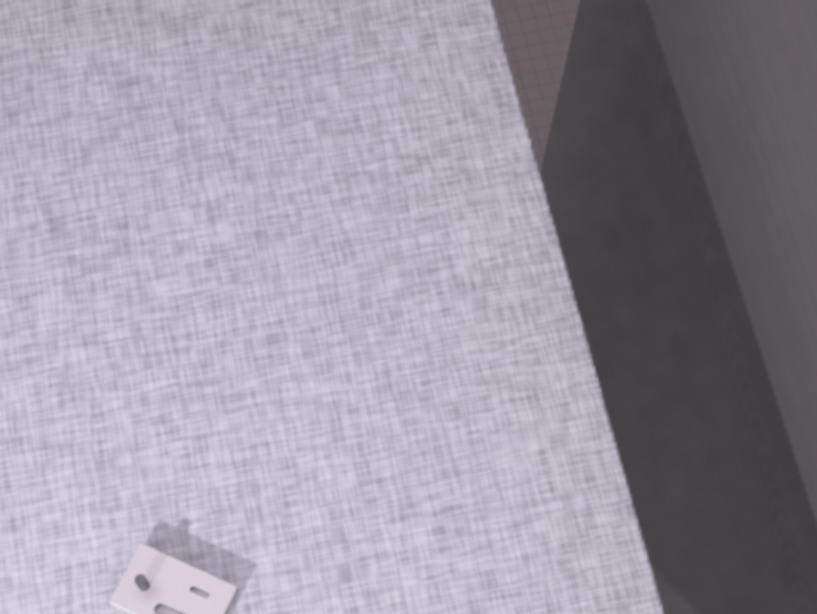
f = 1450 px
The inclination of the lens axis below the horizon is 67 degrees.
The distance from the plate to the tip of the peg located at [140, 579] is 2 centimetres.
